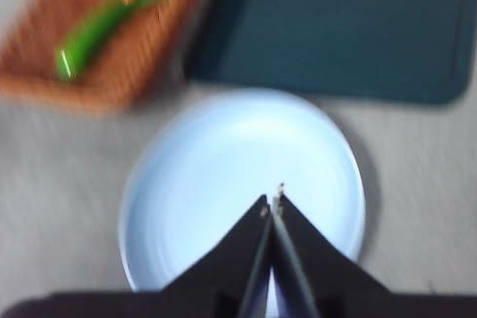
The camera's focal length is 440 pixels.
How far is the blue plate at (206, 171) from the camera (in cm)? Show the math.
True size ~ 20.2 cm
Opposite edges: (121, 200), (358, 167)
Size in the image = sqrt((358 - 121)**2 + (200 - 167)**2) = 239 px
Distance = focal length * true size / size in the image = 440 * 20.2 / 239 = 37.2 cm
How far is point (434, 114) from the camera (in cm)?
35.4
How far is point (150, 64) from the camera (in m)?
0.413
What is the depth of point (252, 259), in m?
0.092
